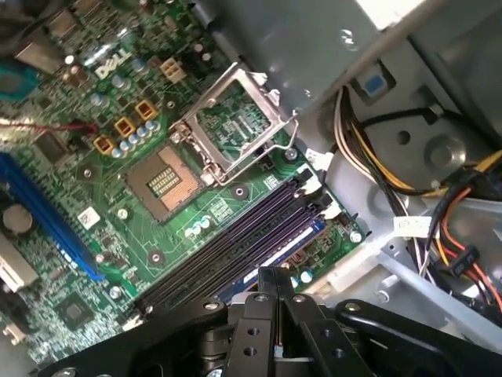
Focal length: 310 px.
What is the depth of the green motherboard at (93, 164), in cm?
21.2
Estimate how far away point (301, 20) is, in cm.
9.7
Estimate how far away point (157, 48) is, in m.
0.205
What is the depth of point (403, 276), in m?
0.174
